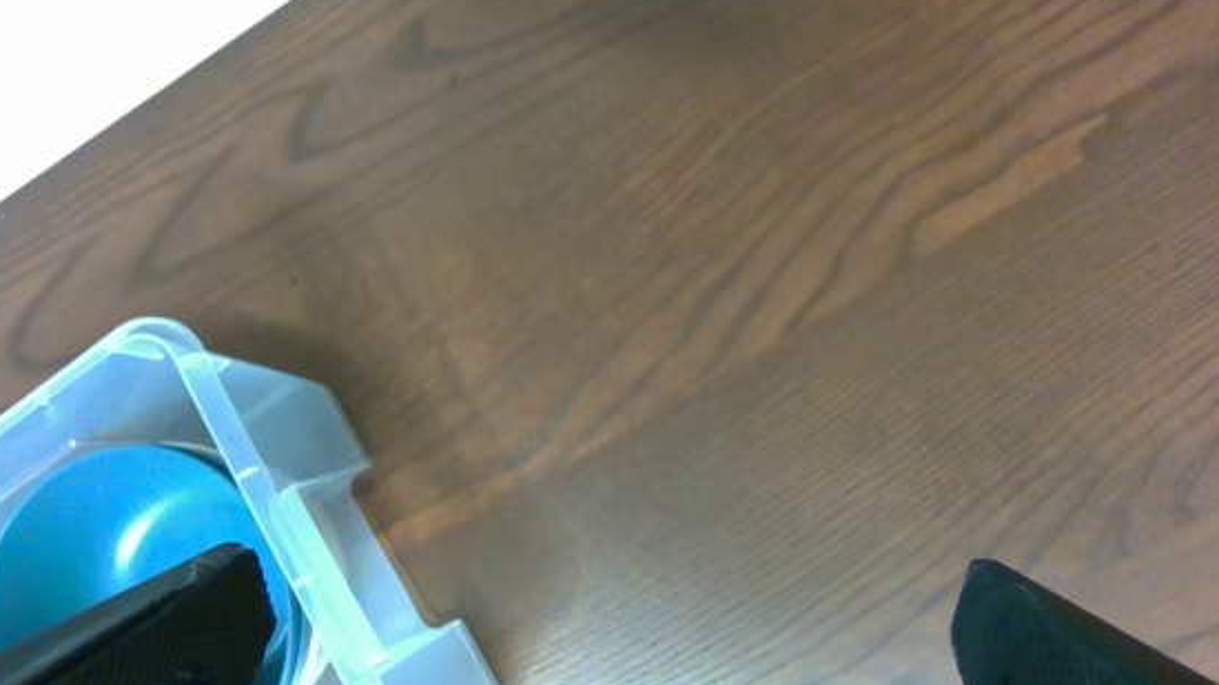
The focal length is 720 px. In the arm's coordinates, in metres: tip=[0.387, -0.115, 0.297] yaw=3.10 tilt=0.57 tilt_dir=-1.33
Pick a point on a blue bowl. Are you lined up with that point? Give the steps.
Blue bowl: pixel (142, 506)
Where the gripper would land: (701, 479)
Error right in the image ≈ -0.301 m
Error up in the image ≈ -0.018 m
Image right, in the arm's axes = (cos(yaw), sin(yaw)) = (cos(3.10), sin(3.10)) = (-0.999, 0.042)
Image up, in the arm's axes = (-sin(yaw), cos(yaw)) = (-0.042, -0.999)
Move = error right * image right + error up * image up = -0.301 * (-0.999, 0.042) + (-0.018) * (-0.042, -0.999) = (0.301, 0.005) m
New position = tip + move = (0.387, -0.115) + (0.301, 0.005) = (0.688, -0.110) m
Length of the move = sqrt(0.301^2 + 0.005^2) = 0.301 m
Lined up (within 0.02 m)? 0.301 >= 0.02, so no
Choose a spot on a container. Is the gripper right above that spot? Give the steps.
Container: pixel (147, 393)
Where the gripper would land: (701, 479)
Error right in the image ≈ -0.266 m
Error up in the image ≈ 0.042 m
Image right, in the arm's axes = (cos(yaw), sin(yaw)) = (cos(3.10), sin(3.10)) = (-0.999, 0.042)
Image up, in the arm's axes = (-sin(yaw), cos(yaw)) = (-0.042, -0.999)
Move = error right * image right + error up * image up = -0.266 * (-0.999, 0.042) + 0.042 * (-0.042, -0.999) = (0.264, -0.053) m
New position = tip + move = (0.387, -0.115) + (0.264, -0.053) = (0.651, -0.168) m
Length of the move = sqrt(0.264^2 + (-0.053)^2) = 0.269 m
Lined up (within 0.02 m)? 0.269 >= 0.02, so no
